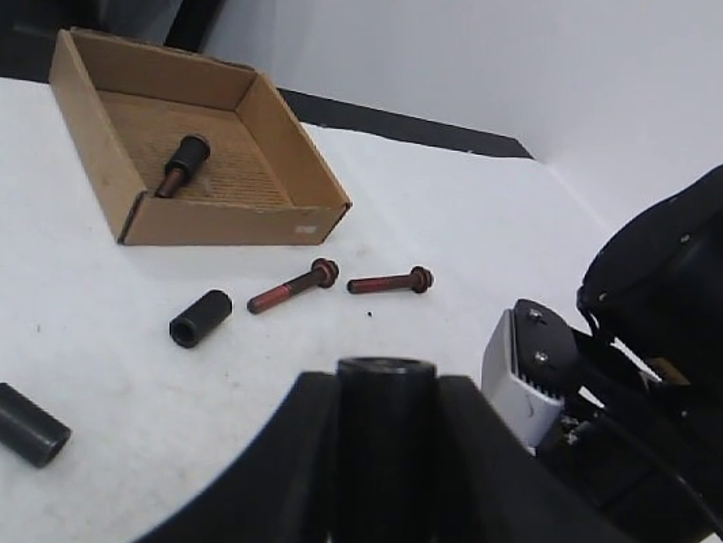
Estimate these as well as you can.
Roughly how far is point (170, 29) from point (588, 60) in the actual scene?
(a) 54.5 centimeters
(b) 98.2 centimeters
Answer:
(b) 98.2 centimeters
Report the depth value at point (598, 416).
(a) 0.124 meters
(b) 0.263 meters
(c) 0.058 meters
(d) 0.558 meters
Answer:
(b) 0.263 meters
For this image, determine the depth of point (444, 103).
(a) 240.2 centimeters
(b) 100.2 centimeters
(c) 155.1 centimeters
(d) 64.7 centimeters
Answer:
(b) 100.2 centimeters
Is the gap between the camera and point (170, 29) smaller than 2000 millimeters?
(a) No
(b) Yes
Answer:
(b) Yes
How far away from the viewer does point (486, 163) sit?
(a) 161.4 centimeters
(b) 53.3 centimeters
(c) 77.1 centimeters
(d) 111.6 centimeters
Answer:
(c) 77.1 centimeters
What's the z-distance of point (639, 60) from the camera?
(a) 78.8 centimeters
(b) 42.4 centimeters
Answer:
(a) 78.8 centimeters
